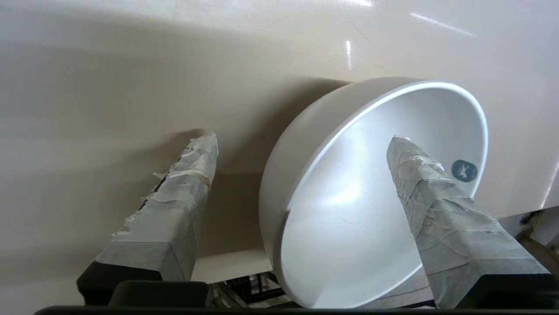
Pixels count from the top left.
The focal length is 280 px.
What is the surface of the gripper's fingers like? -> wrinkled, peeling tape
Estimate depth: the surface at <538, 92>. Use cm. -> ~26.0 centimetres
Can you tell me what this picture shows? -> A gripper with two tape-wrapped fingers is positioned around the wall of a tilted white bowl near the edge of a pale, glossy surface.
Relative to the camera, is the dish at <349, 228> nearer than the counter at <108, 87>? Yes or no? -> No
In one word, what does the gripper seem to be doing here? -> Grasping
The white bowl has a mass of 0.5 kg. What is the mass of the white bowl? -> The white bowl has a mass of 0.5 kg.
